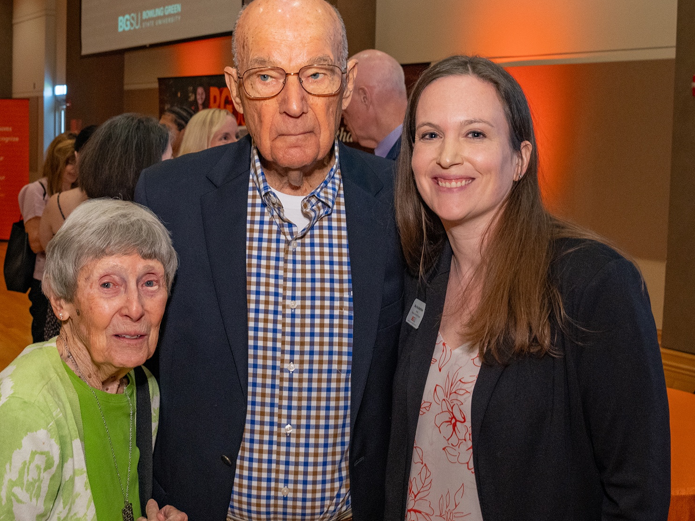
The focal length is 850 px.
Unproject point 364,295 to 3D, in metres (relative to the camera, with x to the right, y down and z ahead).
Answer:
(0.03, 0.06, 1.60)

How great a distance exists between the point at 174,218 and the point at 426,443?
0.63 metres

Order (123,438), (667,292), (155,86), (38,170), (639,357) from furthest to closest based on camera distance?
(38,170), (155,86), (667,292), (123,438), (639,357)

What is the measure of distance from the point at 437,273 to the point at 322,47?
0.47m

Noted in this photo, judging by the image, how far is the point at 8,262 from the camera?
379 cm

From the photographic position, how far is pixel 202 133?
13.4 feet

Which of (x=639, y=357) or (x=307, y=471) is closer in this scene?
(x=639, y=357)

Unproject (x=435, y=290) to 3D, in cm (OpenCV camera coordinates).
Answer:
(16, 5, 154)

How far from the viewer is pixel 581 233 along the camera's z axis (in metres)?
1.42

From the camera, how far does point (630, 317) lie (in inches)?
51.2

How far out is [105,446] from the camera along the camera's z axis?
148 cm

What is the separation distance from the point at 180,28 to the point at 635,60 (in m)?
4.61

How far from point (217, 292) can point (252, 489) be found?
0.38 meters

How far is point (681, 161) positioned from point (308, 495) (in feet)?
14.8

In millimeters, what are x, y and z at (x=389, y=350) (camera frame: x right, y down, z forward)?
(78, 169, 1624)

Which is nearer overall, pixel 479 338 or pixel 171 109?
pixel 479 338

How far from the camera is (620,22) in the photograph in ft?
18.4

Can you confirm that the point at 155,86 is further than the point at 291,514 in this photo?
Yes

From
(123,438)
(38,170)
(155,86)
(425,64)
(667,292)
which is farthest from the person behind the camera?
(38,170)

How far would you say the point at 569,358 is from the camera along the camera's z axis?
1.35m

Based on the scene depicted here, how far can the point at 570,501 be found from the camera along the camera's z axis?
1390mm

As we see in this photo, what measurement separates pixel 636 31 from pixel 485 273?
4652 mm

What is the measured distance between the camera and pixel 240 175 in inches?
65.5
